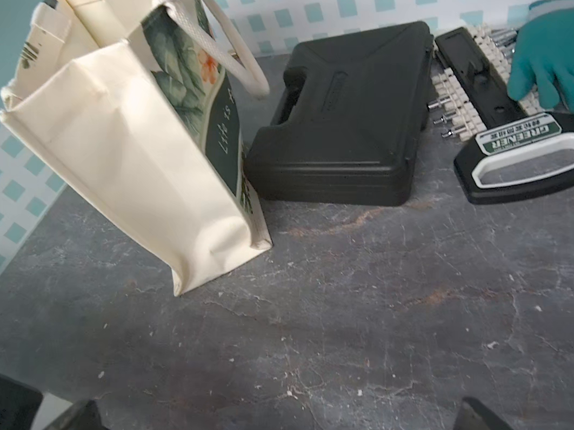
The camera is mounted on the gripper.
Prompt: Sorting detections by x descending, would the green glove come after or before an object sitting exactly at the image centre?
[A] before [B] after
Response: [A]

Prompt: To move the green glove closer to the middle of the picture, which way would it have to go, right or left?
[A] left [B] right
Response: [A]

